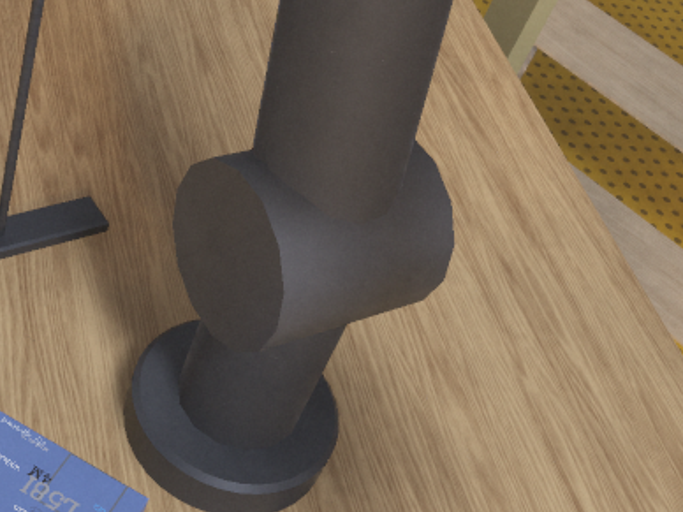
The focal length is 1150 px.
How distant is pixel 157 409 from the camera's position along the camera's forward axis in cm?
68.5

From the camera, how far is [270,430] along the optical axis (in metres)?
0.68

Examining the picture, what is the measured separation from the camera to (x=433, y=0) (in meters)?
0.51

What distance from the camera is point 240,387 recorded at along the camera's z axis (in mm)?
647

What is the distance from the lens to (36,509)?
567mm

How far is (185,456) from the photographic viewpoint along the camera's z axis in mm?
669

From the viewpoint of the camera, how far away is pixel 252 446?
2.248 feet

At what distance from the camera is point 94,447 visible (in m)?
0.69
